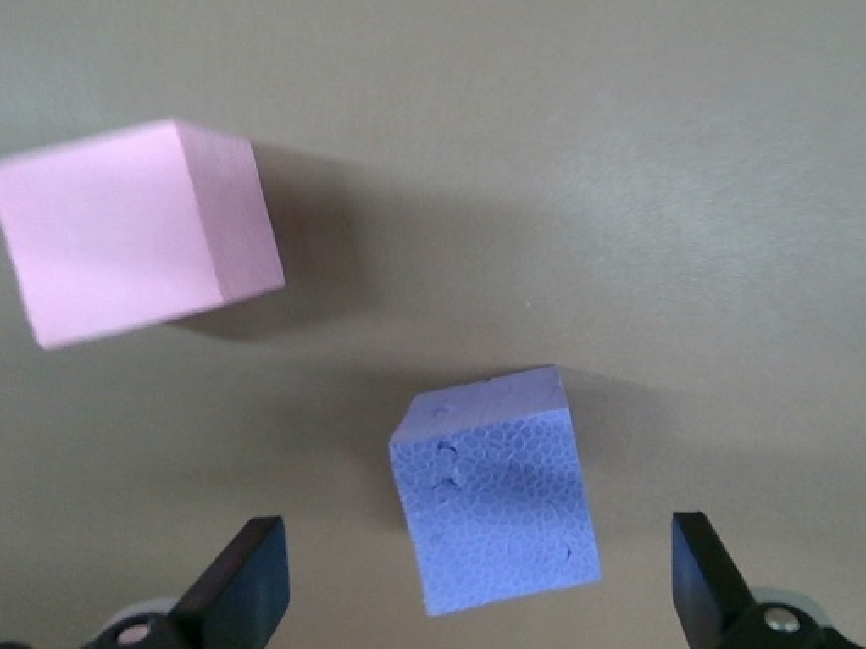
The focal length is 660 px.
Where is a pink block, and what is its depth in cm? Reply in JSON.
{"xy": [134, 229], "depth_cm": 20.2}
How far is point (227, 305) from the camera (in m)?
0.27
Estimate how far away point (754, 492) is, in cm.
27.3
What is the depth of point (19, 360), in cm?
26.6
